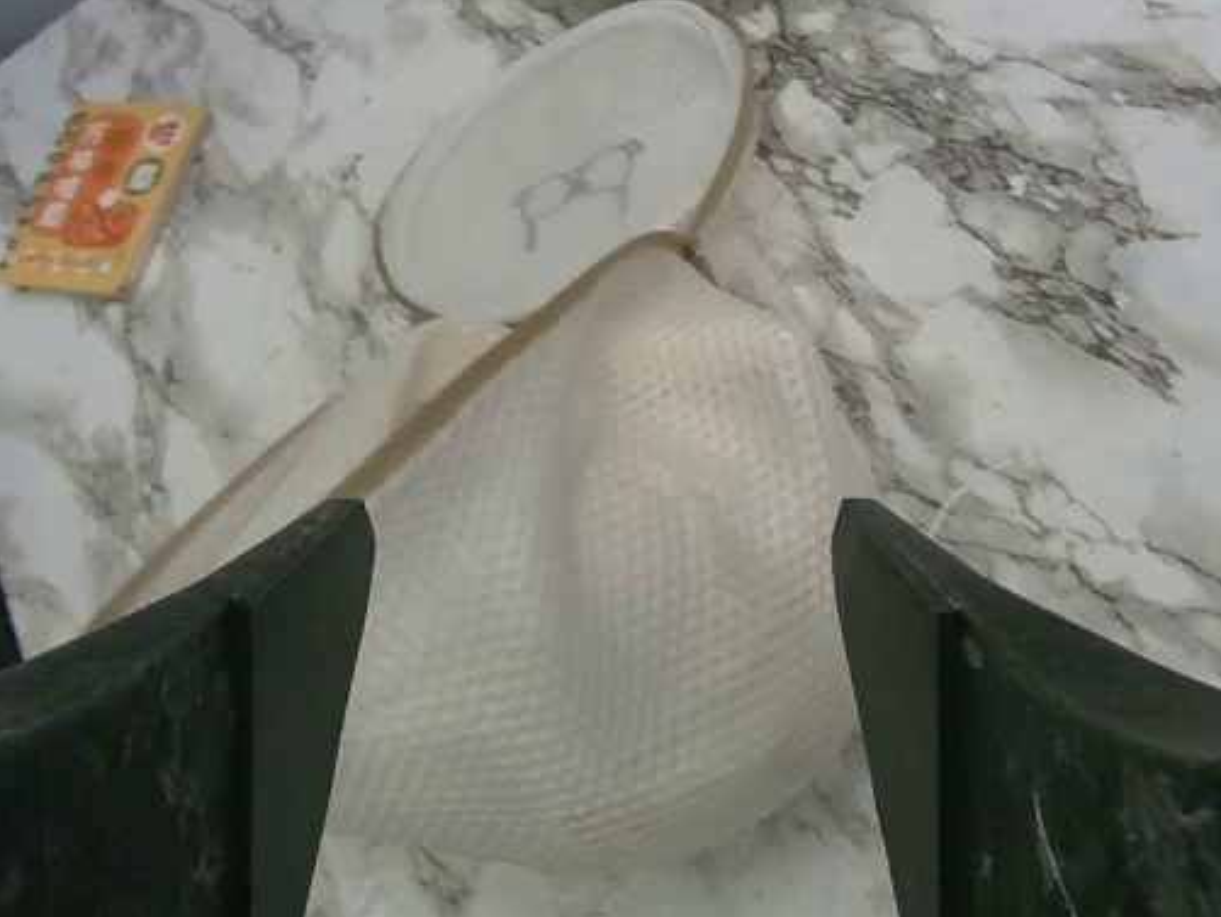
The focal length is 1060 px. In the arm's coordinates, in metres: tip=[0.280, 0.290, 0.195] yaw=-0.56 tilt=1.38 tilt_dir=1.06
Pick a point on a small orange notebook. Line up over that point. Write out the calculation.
Small orange notebook: pixel (110, 183)
Going straight down, the gripper lands at: (761, 693)
Gap right in the image ≈ -0.305 m
Gap up in the image ≈ 0.272 m
Image right, in the arm's axes = (cos(yaw), sin(yaw)) = (cos(-0.56), sin(-0.56)) = (0.847, -0.531)
Image up, in the arm's axes = (-sin(yaw), cos(yaw)) = (0.531, 0.847)
Move = gap right × image right + gap up × image up = -0.305 × (0.847, -0.531) + 0.272 × (0.531, 0.847) = (-0.114, 0.392) m
Goal = tip + move = (0.280, 0.290) + (-0.114, 0.392) = (0.166, 0.682) m
Distance to move = √((-0.114)² + 0.392²) = 0.408 m
Lined up to begin with (within 0.02 m)? 0.408 ≥ 0.02, so no
